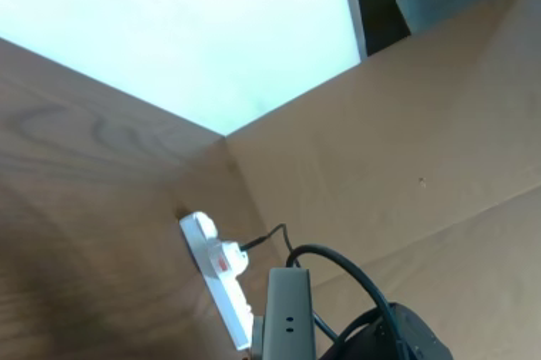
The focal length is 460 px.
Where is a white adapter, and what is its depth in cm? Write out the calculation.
Pixel: (222, 262)
Edge pixels: (208, 286), (245, 268)
Size in pixels = sqrt((245 - 208)^2 + (286 - 268)^2) = 41 px
Physical size: about 5.8 cm
Distance = focal length * physical size / size in pixels = 460 * 5.8 / 41 = 65.1 cm
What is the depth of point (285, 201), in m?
1.063
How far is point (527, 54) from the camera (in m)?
0.936
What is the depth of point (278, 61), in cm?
83.4
